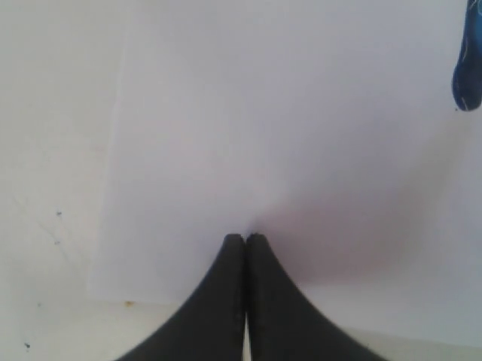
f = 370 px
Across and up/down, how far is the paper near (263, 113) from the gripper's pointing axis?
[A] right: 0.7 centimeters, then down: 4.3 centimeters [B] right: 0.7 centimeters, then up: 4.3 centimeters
[B] right: 0.7 centimeters, then up: 4.3 centimeters
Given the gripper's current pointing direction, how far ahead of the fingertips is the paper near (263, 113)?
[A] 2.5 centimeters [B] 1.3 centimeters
[A] 2.5 centimeters
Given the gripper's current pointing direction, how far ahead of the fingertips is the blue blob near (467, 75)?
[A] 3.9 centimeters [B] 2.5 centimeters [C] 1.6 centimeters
[A] 3.9 centimeters
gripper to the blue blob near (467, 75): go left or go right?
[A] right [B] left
[A] right
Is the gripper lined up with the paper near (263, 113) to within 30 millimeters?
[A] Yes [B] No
[B] No
